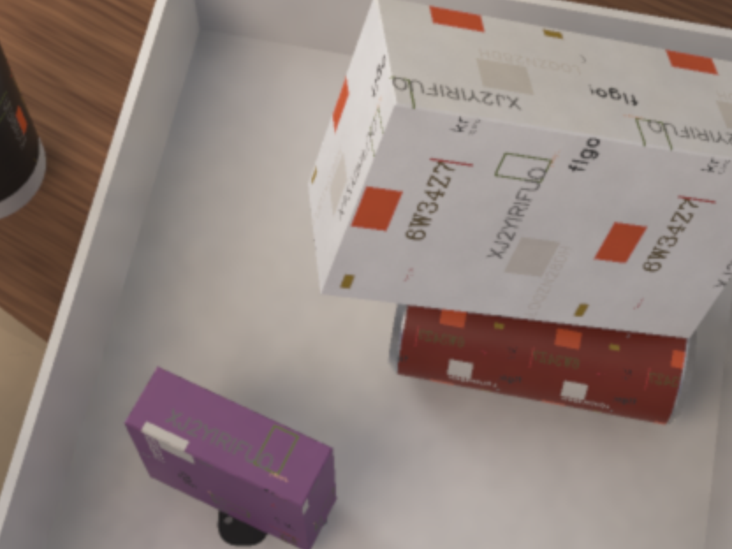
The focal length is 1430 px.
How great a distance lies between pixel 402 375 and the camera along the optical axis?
0.68m

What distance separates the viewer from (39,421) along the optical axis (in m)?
0.60

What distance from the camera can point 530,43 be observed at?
56.1 cm

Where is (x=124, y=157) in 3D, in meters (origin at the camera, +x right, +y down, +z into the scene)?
(-0.110, -0.053, 0.653)

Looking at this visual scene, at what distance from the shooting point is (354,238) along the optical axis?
557mm

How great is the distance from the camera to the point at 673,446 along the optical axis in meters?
0.66

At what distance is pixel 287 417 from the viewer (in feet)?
2.19

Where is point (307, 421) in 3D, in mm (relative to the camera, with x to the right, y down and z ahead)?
(-28, 69, 665)

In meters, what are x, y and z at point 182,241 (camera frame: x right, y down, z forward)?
(-0.090, -0.016, 0.704)

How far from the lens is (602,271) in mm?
587

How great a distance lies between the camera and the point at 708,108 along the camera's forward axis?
1.858ft

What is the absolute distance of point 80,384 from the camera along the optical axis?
0.65m
